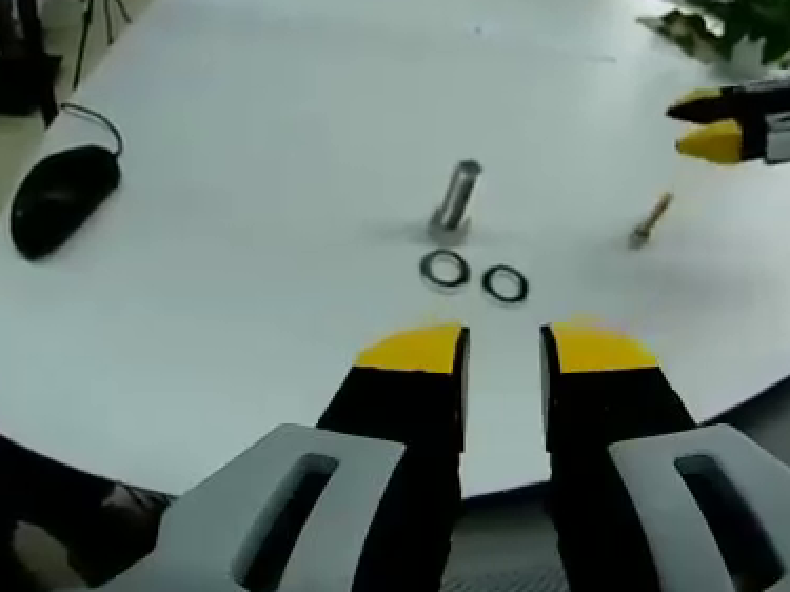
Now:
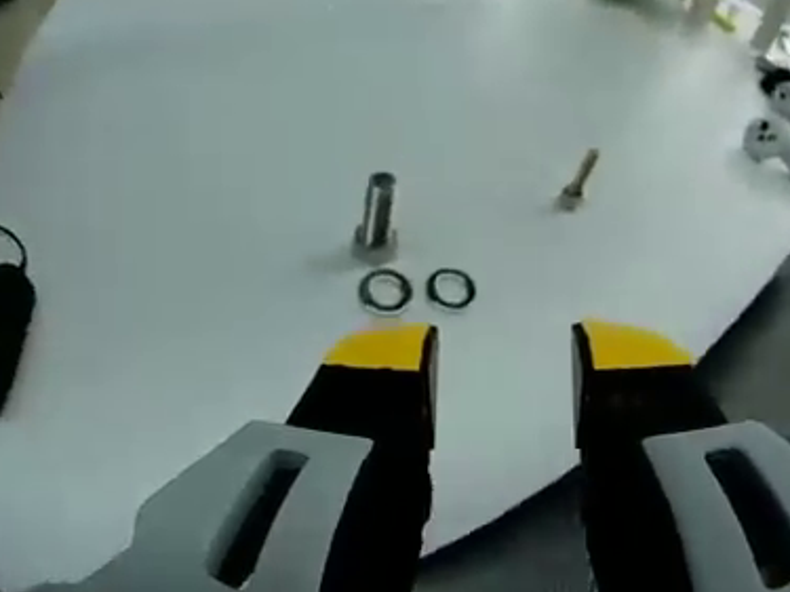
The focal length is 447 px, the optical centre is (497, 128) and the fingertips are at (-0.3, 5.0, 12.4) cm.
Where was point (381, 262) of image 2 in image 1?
[449, 244]
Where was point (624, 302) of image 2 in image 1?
[662, 339]
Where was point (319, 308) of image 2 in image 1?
[380, 272]
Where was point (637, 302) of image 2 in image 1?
[679, 345]
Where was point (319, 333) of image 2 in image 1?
[374, 295]
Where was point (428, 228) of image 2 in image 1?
[499, 226]
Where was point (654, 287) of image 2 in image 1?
[696, 336]
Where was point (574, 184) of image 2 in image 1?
[644, 223]
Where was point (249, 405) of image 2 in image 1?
[291, 346]
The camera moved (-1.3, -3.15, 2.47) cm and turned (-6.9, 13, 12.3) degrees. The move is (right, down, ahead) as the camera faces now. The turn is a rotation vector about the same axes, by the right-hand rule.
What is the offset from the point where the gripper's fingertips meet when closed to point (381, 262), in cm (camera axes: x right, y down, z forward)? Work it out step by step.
In image 1: (449, 244)
Lens distortion: too large to triangulate
Depth ~ 29.3 cm
Right of the camera ~ -8.1 cm
Down from the camera ~ 9.3 cm
From the fingertips = (right, down, depth) - fingertips = (-8.1, 9.3, 29.3) - (-0.3, 5.0, 12.4) = (-7.8, 4.3, 16.9) cm
Between the fingers? no
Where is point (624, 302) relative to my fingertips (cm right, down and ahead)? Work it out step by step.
In image 1: (662, 339)
Lens distortion: too large to triangulate
Depth ~ 31.8 cm
Right of the camera ~ 9.8 cm
Down from the camera ~ 13.5 cm
From the fingertips = (right, down, depth) - fingertips = (9.8, 13.5, 31.8) - (-0.3, 5.0, 12.4) = (10.1, 8.5, 19.4) cm
Between the fingers? no
